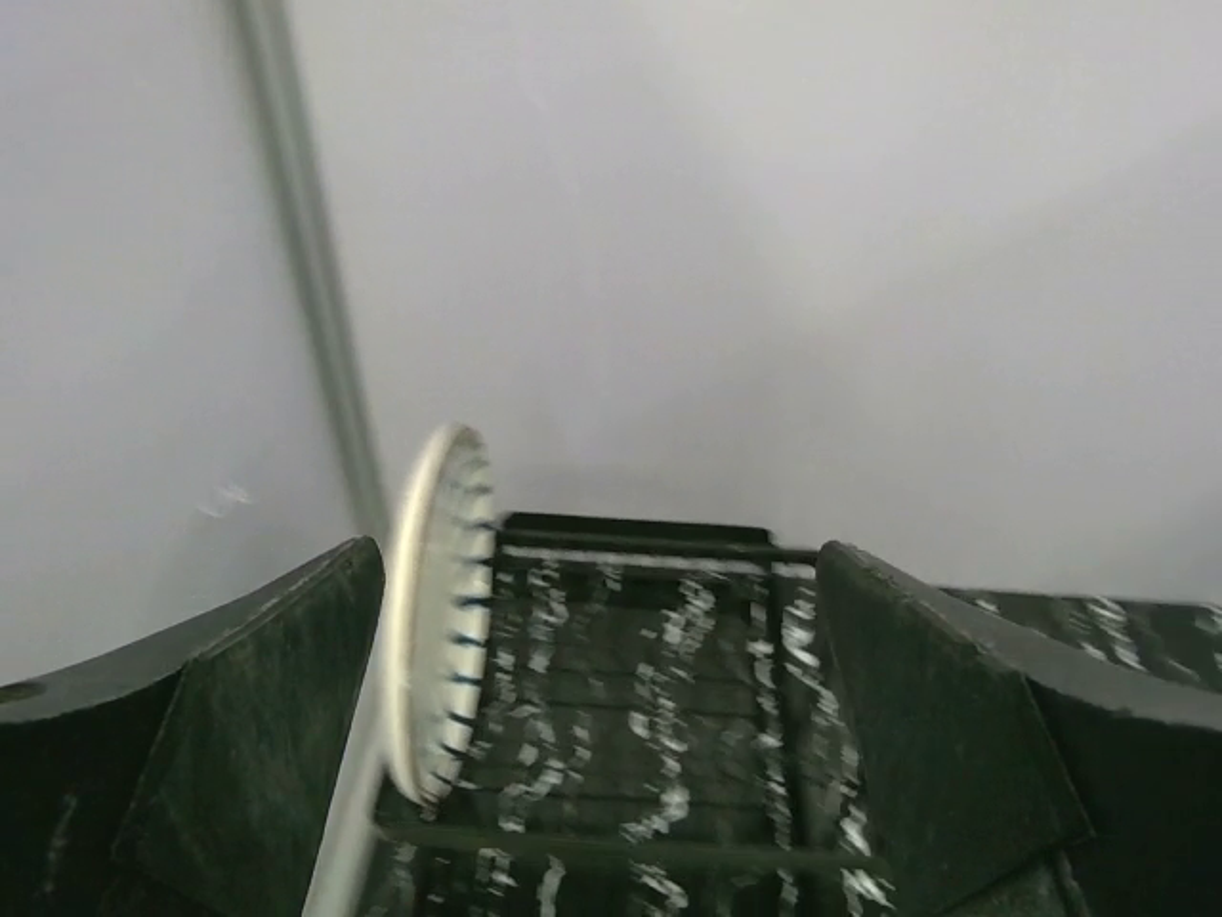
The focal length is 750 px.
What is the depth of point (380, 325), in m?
0.629
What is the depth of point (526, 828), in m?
0.609
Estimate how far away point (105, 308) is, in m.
0.375
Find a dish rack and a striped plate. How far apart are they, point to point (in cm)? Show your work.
Dish rack: at (640, 717), depth: about 68.9 cm
Striped plate: at (440, 612), depth: about 43.1 cm
Offset across the image: about 19.4 cm
Depth offset = 68.9 - 43.1 = 25.8 cm
Total distance = sqrt(offset across the image^2 + depth offset^2) = sqrt(19.4^2 + 25.8^2) = 32.3 cm
